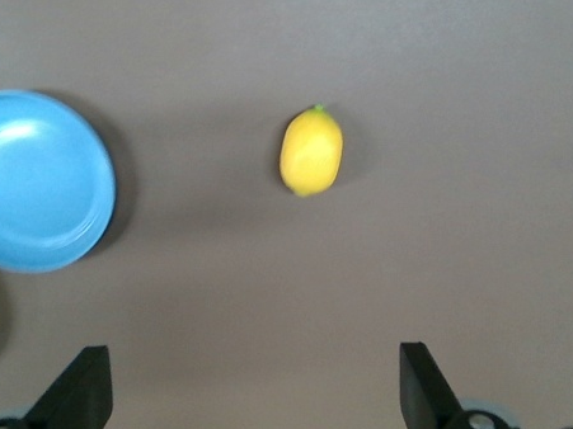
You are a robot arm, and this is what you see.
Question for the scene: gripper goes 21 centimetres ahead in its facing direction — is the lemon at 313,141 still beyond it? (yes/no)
Yes
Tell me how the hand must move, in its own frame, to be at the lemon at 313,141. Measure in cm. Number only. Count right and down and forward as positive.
+3.7, -5.2, +32.7
